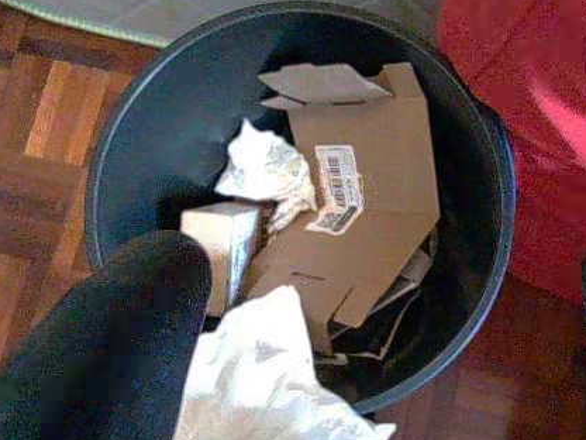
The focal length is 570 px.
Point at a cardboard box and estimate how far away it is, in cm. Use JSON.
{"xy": [358, 129], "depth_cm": 47.6}
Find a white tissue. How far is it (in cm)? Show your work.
Position in the image: (264, 171)
Opposite edges: (229, 148), (306, 209)
Size in the image = √((306 − 229)² + (209 − 148)²) = 98 px
True size ≈ 8.9 cm
Depth = focal length × true size ÷ size in the image = 570 × 8.9 ÷ 98 = 51.8 cm
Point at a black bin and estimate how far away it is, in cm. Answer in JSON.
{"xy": [158, 161], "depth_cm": 44.0}
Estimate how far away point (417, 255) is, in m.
0.48
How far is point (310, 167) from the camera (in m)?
0.53
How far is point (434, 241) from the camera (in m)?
0.49
